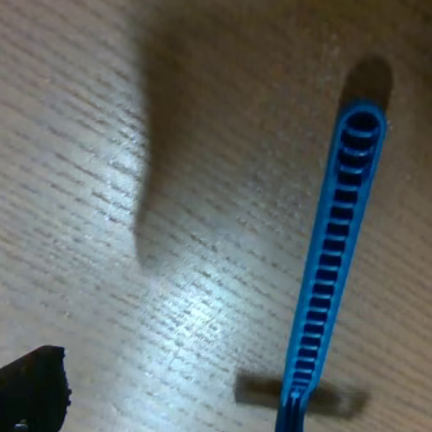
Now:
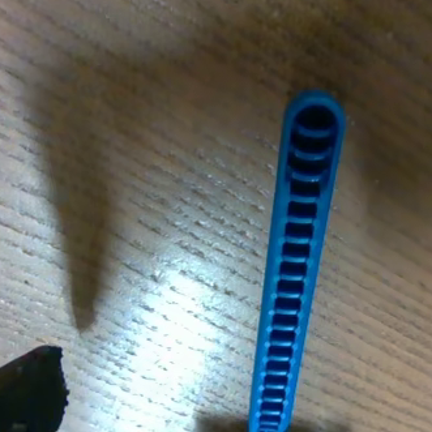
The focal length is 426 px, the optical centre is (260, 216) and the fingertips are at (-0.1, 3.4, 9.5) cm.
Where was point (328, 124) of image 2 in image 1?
[372, 127]
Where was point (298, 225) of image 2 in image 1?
[337, 225]
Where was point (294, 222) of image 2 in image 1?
[334, 223]
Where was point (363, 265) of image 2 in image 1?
[391, 248]
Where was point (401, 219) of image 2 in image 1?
[426, 211]
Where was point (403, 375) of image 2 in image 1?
[419, 349]
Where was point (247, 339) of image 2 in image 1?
[287, 306]
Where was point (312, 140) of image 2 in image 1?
[358, 140]
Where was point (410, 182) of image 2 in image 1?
out of view
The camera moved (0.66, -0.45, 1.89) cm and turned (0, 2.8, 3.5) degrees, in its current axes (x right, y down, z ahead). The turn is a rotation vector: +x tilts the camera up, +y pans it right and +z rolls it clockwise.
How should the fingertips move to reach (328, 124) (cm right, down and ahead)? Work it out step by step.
Same point in image 1: (372, 127)
Lens distortion: small, but the shift is too small to rely on once the turn is undone
Depth ≈ 7.5 cm
Right of the camera = (x − centre x) × depth / focal length = (328 − 260) × 7.5 / 426 = 1.2 cm
Down from the camera = (y − centre y) × depth / focal length = (124 − 216) × 7.5 / 426 = -1.6 cm
From the fingertips = (right, down, depth) − fingertips = (1.2, -1.6, 7.5) − (-0.1, 3.4, 9.5) = (1.3, -5.0, -2.0) cm
Would closing now pinch that exact spot? no
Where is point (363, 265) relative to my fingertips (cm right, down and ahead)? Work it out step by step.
Same point in image 1: (391, 248)
Lens distortion: small
Corrected for the turn = (391, 248) rotated by (0, -2.8, -3.5) degrees = (370, 240)
Parallax in y = 240 − 265 = -25 px
Pixels from centre = 240 − 216 = 24 px
Depth = (focal length × move down − pixels from centre × move ahead) / parallax = (426 × (-0.45) − 24 × 1.89) / (-25) = (-191.7 − 45.36) / (-25) = -237.06 / (-25) = 9.5 cm
Right of the camera = (x − centre x) × depth / focal length = (363 − 260) × 9.5 / 426 = 2.3 cm
Down from the camera = (y − centre y) × depth / focal length = (265 − 216) × 9.5 / 426 = 1.1 cm
From the fingertips = (right, down, depth) − fingertips = (2.3, 1.1, 9.5) − (-0.1, 3.4, 9.5) = (2.4, -2.3, 0.0) cm
Would closing now pinch that exact spot? no
